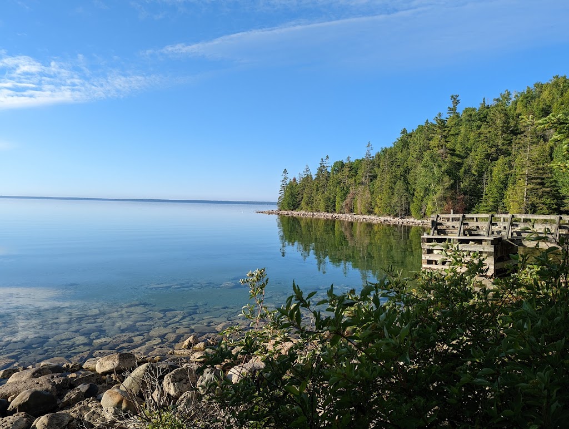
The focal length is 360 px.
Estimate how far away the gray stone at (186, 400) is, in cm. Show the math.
Opposite edges: (198, 391), (177, 411)
True size ~ 34.2 cm
Size in pixels = sqrt((198 - 177)**2 + (411 - 391)**2) = 29 px
Depth = focal length * true size / size in pixels = 360 * 34.2 / 29 = 424.6 cm
